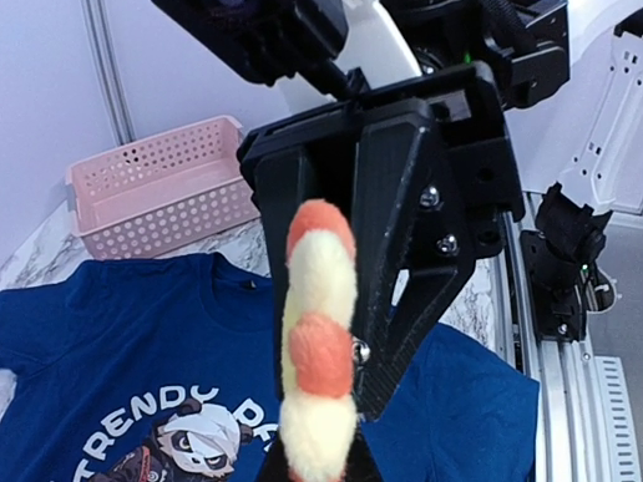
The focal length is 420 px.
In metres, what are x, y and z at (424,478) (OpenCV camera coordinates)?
(0.090, 0.211, 0.329)

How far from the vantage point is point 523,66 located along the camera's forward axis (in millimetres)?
187

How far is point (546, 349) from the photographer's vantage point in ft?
1.47

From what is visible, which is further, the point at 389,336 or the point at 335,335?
the point at 389,336

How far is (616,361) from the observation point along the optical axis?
1.385ft

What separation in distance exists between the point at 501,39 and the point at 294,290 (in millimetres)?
184

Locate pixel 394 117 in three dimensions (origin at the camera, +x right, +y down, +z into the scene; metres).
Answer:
(0.022, -0.036, 0.120)

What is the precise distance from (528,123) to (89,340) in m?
0.70

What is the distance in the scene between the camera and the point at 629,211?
63.2cm

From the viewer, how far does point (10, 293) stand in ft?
1.60

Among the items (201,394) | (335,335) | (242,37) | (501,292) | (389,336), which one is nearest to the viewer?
(335,335)

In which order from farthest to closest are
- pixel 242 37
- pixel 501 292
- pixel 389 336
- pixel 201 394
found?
pixel 501 292, pixel 201 394, pixel 389 336, pixel 242 37

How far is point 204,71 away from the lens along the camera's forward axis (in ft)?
2.23

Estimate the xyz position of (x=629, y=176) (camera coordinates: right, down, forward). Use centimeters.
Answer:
(54.0, -10.4, 60.3)

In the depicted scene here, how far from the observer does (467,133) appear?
132 mm

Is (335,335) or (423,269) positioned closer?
(335,335)

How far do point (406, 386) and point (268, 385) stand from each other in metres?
0.14

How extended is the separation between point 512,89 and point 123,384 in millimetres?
440

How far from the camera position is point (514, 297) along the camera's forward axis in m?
0.50

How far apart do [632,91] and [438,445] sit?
15.31 inches

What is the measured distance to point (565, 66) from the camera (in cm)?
20.1

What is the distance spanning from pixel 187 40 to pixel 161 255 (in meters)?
0.37

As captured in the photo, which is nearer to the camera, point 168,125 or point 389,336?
point 389,336
